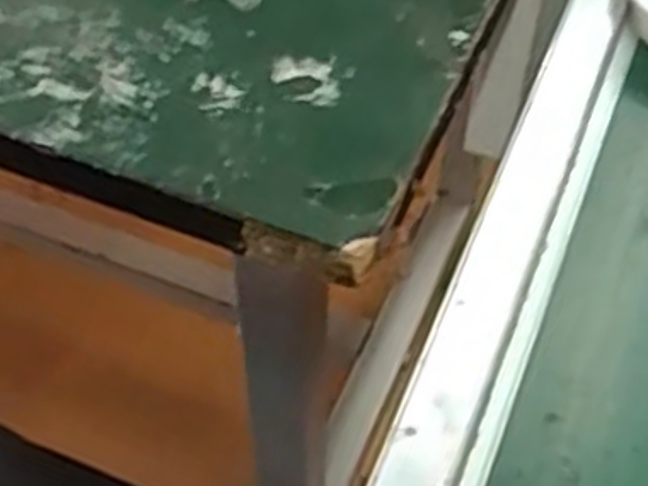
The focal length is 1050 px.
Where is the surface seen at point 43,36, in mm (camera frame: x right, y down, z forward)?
(-118, -87, 452)

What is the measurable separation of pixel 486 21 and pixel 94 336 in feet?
3.004

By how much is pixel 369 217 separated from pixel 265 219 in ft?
0.128

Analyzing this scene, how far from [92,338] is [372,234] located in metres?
0.941

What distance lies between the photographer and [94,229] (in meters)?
1.113

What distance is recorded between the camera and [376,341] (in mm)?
1047

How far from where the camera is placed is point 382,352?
3.385 ft

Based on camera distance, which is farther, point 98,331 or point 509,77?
point 98,331

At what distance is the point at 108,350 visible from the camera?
50.20 inches

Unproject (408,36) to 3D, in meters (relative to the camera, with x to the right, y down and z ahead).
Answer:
(0.037, -0.089, 0.453)

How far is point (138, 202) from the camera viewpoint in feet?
1.370

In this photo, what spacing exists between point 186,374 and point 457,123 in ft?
1.433

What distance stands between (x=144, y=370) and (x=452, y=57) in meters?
0.894

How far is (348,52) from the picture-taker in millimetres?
449

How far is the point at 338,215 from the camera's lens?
394mm

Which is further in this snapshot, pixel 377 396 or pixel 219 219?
pixel 377 396

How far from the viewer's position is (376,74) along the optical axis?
0.441 metres

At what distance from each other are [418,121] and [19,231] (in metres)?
0.784

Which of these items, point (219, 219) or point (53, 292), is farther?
point (53, 292)

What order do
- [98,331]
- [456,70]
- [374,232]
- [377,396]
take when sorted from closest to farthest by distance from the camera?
[374,232] < [456,70] < [377,396] < [98,331]

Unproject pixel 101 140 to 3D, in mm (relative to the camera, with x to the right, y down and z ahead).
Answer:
(-86, -40, 416)

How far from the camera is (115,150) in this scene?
0.414 m

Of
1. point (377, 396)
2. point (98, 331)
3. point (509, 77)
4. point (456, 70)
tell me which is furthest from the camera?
point (98, 331)
